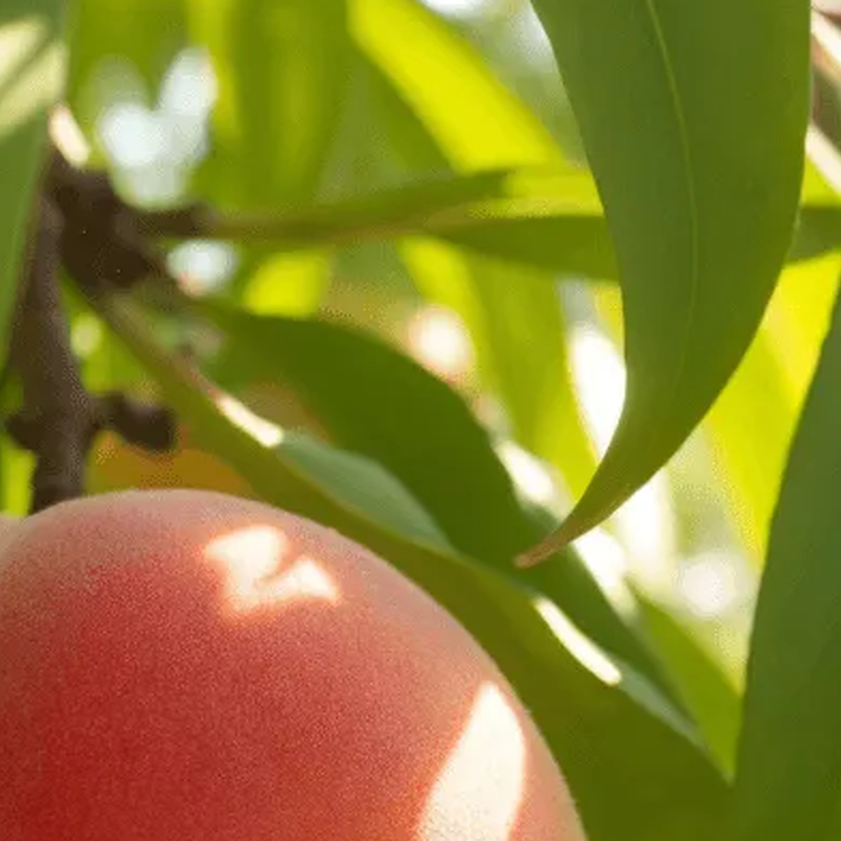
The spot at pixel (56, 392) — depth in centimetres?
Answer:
28.5 centimetres
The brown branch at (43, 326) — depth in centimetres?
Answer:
29.0 centimetres
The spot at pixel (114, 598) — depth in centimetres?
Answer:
24.1 centimetres
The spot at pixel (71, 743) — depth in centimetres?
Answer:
23.5 centimetres
